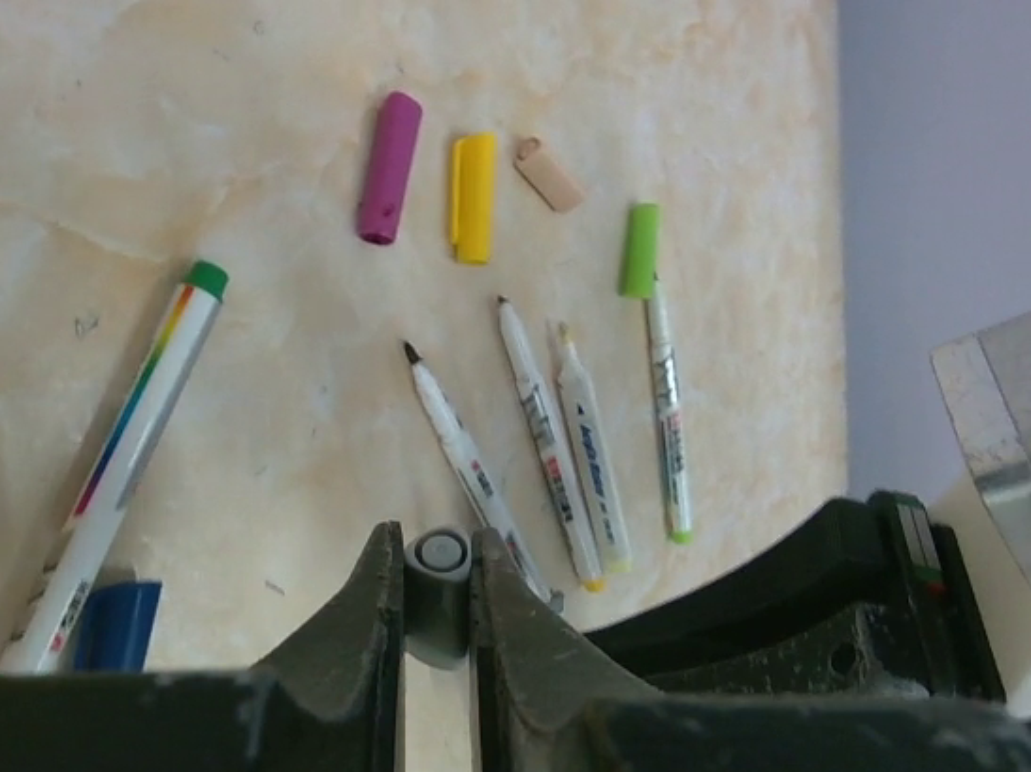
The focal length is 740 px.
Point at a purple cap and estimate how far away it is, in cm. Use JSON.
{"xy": [398, 121], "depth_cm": 21.0}
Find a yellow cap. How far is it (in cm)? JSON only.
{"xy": [474, 155], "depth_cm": 23.4}
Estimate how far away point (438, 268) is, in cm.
23.8
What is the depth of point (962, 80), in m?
0.513
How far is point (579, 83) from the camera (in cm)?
28.8
